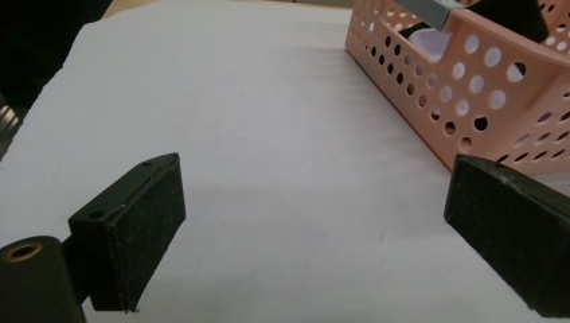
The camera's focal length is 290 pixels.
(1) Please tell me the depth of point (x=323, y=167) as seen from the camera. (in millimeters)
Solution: The depth is 189 millimeters.
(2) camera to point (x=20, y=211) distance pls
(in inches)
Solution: It's about 5.5 inches away.
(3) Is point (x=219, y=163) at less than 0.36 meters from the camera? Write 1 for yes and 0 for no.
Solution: 1
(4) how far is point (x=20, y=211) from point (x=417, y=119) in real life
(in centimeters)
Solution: About 25.1 centimeters apart.
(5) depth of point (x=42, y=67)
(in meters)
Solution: About 1.159 meters from the camera.
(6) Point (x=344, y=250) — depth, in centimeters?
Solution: It's roughly 14.8 centimeters from the lens.
